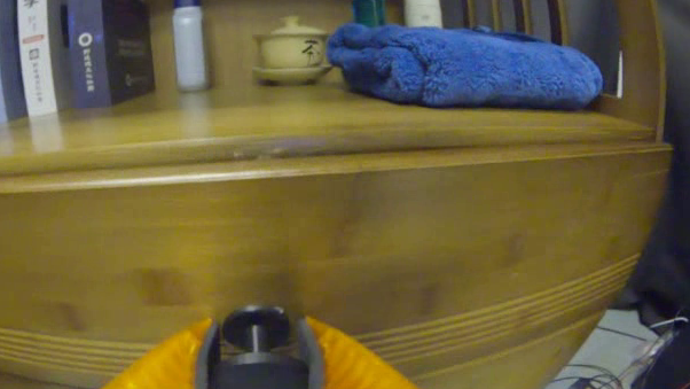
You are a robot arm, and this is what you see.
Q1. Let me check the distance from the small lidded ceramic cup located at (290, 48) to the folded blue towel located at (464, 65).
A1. 20.0cm

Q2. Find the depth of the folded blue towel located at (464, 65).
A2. 18.8cm

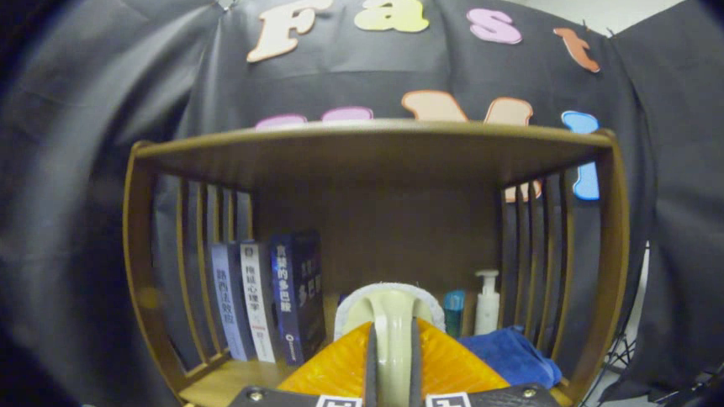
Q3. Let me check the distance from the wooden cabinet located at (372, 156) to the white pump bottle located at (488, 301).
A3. 35.8cm

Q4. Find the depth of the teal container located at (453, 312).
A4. 42.2cm

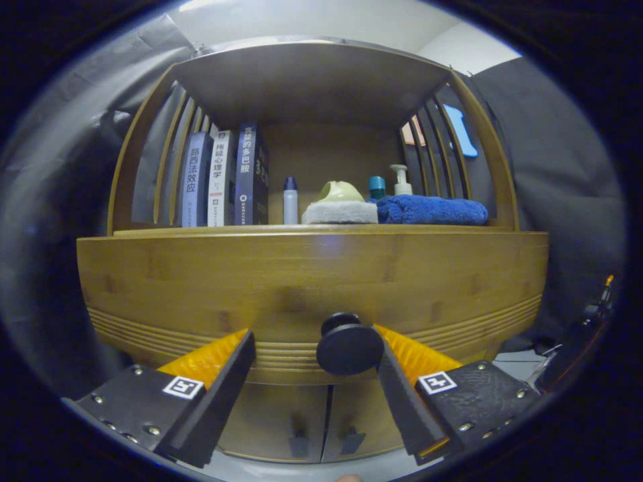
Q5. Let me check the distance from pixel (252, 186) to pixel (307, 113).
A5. 31.0cm

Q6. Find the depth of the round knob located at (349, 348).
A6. 11.2cm

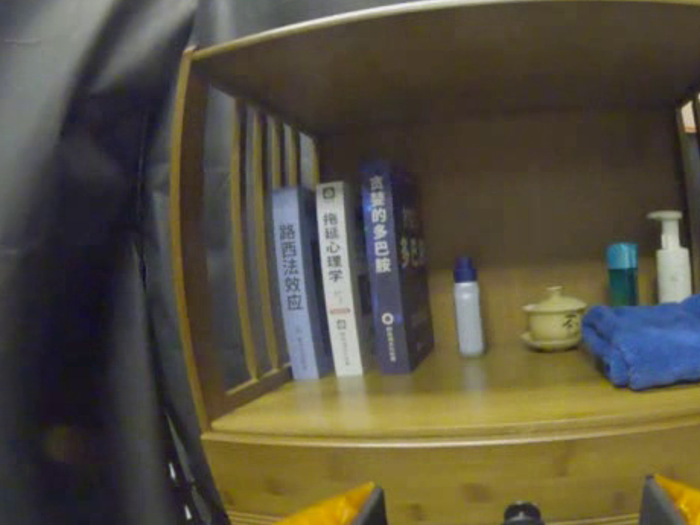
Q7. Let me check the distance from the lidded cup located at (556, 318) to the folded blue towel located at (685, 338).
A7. 20.0cm

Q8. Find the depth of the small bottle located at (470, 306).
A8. 58.7cm

